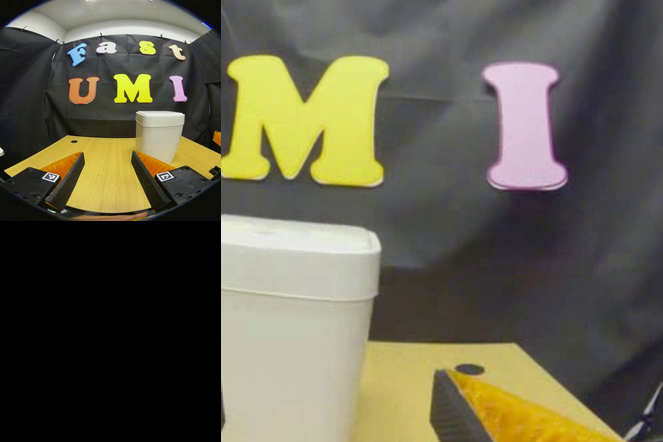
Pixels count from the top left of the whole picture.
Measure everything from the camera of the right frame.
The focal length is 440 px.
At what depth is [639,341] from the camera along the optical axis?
2.917 ft

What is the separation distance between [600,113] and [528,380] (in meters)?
0.622

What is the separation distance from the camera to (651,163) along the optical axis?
871 mm

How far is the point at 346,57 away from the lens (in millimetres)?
831

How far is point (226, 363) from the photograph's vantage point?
0.331 m

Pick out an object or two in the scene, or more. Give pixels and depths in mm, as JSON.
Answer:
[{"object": "bin", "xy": [267, 339], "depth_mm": 333}]

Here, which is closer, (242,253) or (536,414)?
(536,414)

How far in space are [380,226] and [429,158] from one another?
18.2cm

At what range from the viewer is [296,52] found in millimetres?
816

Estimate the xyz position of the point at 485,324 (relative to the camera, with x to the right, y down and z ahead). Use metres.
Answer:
(0.101, 0.250, 0.896)

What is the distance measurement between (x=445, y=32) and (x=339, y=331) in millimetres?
772

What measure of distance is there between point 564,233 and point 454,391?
0.779 m

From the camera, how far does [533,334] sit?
90.4cm

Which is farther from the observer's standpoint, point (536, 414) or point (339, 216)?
point (339, 216)

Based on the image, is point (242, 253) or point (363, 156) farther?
point (363, 156)

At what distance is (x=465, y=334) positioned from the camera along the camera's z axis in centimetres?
89.6

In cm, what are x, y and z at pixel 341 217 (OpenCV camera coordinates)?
(-20.2, -0.7, 84.2)

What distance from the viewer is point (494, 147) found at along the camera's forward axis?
0.849 m
